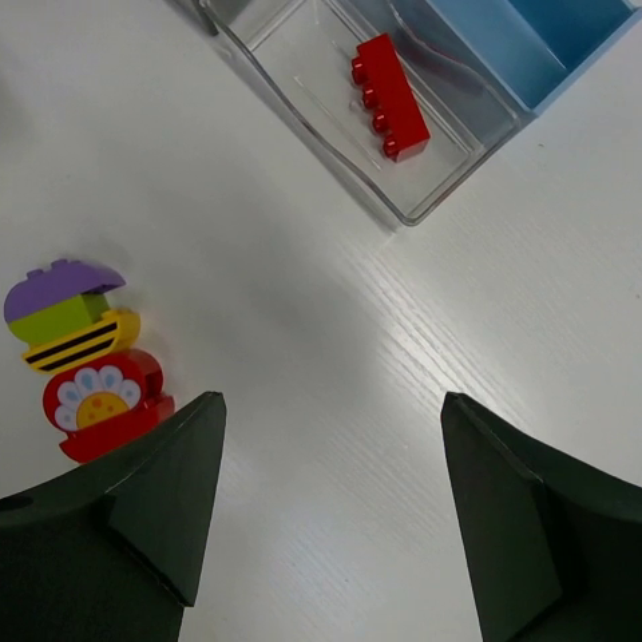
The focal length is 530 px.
Q: If the red lego located at (376, 67) were exchanged with the purple lego located at (67, 280), would the red lego located at (376, 67) have to travel leftward in the camera's view? Answer in JSON.
A: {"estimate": "yes"}
Q: In standard pixel coordinates, does the purple lego located at (67, 280) have a smaller x-coordinate than the red lego located at (376, 67)? Answer in JSON.
A: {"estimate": "yes"}
Q: Turn the image upside down: which of the purple lego located at (67, 280) or the red lego located at (376, 67) would now appear lower? Answer in JSON.
A: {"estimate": "the red lego"}
